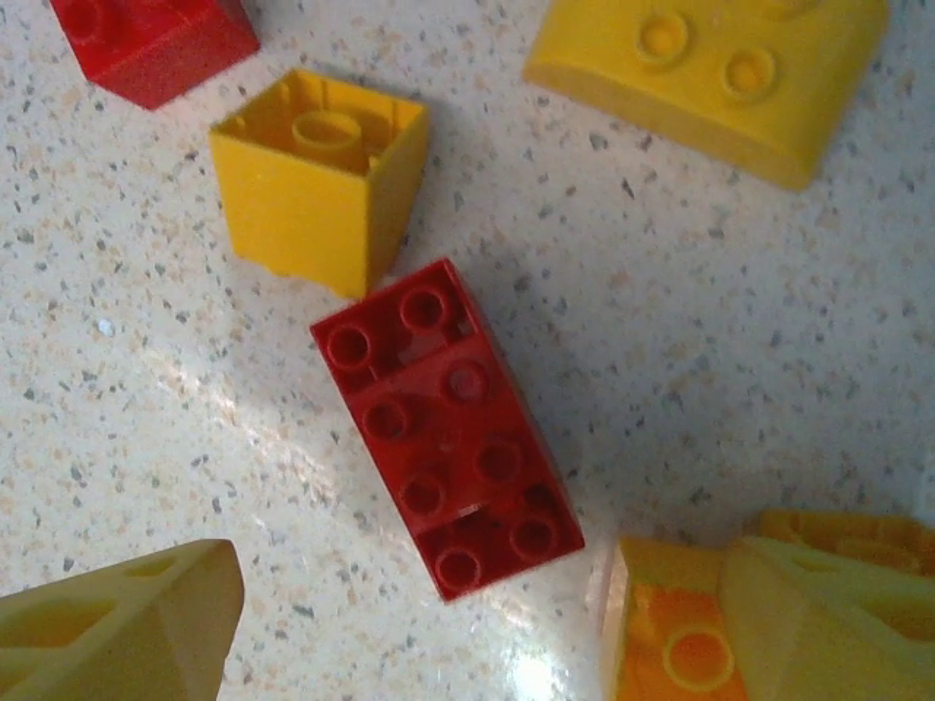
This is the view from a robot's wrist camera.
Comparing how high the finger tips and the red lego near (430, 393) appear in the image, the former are lower.
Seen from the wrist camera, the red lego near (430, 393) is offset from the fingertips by 0.9 centimetres to the left.
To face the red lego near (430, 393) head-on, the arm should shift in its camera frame up.
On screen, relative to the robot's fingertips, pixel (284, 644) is lower.
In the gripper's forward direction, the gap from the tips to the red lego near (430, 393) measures 3.0 centimetres.
